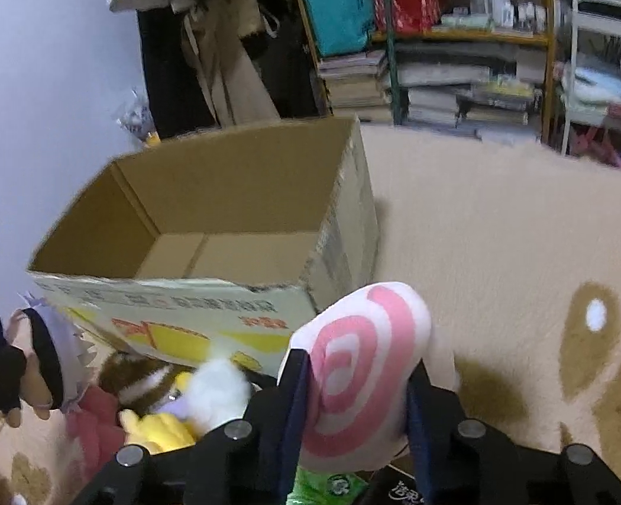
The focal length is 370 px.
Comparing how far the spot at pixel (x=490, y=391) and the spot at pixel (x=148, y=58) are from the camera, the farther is the spot at pixel (x=148, y=58).
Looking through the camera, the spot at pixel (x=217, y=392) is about eight inches away.
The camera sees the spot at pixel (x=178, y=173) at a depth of twelve inches.
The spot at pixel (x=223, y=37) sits thirty-seven inches from the camera.
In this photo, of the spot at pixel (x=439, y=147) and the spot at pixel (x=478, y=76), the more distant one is the spot at pixel (x=478, y=76).
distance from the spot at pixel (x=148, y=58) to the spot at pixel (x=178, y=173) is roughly thirty-five inches
